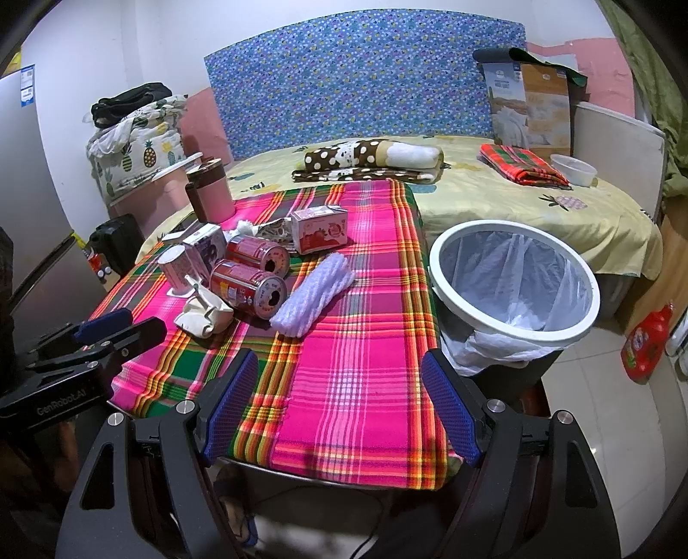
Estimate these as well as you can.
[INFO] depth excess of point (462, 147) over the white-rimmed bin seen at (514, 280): 69 centimeters
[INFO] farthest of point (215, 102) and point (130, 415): point (215, 102)
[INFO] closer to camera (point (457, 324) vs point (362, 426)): point (362, 426)
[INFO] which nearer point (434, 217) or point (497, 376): point (497, 376)
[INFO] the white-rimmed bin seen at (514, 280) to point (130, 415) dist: 57 centimeters
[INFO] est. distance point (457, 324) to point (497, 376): 8 centimeters
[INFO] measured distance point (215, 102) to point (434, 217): 157 centimeters
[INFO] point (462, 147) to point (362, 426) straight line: 133 centimeters
